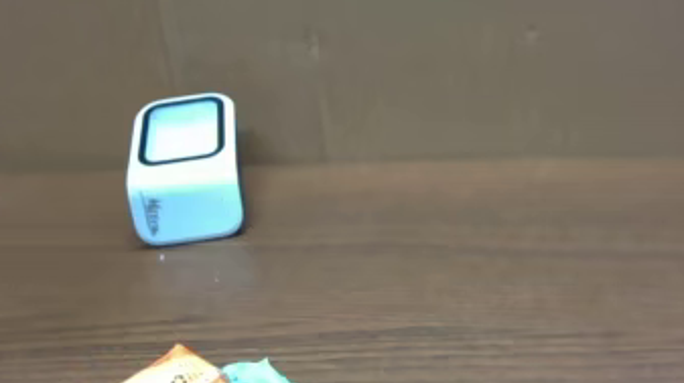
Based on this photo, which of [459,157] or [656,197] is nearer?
[656,197]

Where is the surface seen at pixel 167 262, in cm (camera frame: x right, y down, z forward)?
(-13.7, 5.6, 51.1)

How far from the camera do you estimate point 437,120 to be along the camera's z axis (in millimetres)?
614

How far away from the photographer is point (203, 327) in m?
0.428

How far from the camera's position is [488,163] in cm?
61.2

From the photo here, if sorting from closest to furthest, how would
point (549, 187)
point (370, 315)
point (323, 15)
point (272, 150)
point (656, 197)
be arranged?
point (370, 315) < point (656, 197) < point (549, 187) < point (323, 15) < point (272, 150)

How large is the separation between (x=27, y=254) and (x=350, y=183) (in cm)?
28.7

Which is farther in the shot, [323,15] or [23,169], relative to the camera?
[23,169]

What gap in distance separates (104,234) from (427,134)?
30.6cm

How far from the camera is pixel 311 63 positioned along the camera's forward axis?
61.5 cm

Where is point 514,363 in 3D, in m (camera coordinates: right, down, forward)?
(0.095, 0.095, 0.368)

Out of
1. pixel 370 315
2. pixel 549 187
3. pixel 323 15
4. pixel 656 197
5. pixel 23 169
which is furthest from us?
pixel 23 169

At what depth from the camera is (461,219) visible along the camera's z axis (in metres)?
0.522

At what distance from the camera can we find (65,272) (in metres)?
0.512

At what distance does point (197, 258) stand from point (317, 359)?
16.3 cm

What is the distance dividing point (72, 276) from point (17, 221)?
148 millimetres

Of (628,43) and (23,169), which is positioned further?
(23,169)

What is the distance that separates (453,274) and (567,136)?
217 mm

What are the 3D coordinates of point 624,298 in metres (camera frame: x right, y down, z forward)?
(0.172, 0.066, 0.410)

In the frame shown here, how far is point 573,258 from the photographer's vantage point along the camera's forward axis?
17.93 inches

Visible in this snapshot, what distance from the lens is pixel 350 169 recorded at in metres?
0.633

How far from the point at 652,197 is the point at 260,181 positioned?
1.109 ft

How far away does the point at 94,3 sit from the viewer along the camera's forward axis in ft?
2.081
